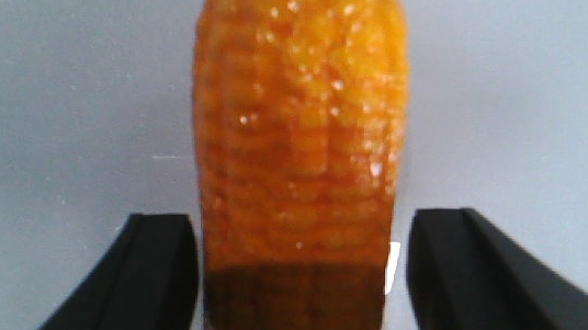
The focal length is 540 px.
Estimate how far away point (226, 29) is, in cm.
10.0
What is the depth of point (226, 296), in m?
0.107
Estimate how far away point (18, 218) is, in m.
0.143
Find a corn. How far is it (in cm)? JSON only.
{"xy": [302, 68], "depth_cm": 9.4}
